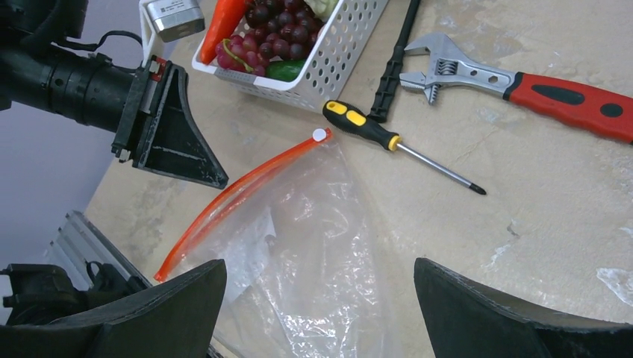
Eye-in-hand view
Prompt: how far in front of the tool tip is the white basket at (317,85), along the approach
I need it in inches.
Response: 10.3

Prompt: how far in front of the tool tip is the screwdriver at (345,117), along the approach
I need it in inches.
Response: 9.1

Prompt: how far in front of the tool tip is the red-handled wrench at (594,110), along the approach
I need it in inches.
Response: 5.8

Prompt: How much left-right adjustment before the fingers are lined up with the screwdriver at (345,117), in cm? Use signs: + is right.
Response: 3.2

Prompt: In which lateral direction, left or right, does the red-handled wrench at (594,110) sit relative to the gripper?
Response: right

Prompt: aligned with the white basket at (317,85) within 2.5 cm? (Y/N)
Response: N

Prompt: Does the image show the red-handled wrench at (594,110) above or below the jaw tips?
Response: above

